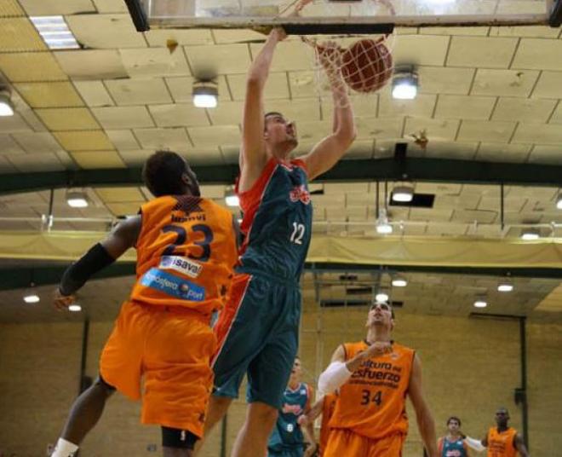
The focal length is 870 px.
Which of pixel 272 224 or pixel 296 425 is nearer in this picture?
pixel 272 224

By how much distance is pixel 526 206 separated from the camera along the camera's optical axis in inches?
665

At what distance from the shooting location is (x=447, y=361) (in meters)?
25.3

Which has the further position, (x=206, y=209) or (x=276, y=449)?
(x=276, y=449)

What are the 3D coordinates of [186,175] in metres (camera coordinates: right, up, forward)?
(-0.45, 0.25, 4.14)

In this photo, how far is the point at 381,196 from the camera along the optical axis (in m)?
16.7

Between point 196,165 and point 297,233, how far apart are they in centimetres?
1121

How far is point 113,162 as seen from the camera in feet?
50.8

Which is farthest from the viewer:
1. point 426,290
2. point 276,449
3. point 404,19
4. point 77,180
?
point 426,290

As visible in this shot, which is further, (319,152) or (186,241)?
(319,152)

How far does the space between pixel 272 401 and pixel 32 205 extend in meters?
14.4

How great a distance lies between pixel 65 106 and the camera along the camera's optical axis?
13.1 meters

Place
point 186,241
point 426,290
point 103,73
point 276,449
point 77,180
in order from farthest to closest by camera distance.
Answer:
1. point 426,290
2. point 77,180
3. point 103,73
4. point 276,449
5. point 186,241

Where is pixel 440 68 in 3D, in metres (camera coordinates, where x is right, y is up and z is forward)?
(2.13, 2.13, 11.63)

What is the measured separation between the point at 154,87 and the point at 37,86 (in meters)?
1.69

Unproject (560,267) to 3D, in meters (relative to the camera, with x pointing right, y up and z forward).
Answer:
(4.50, -0.62, 13.98)

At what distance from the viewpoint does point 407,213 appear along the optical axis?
1745 cm

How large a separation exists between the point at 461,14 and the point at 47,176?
12005mm

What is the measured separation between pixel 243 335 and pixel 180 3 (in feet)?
6.81

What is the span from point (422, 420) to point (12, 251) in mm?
10058

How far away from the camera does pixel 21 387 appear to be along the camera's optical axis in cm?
2645

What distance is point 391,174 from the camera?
1521 centimetres

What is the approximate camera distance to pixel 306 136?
14.1m
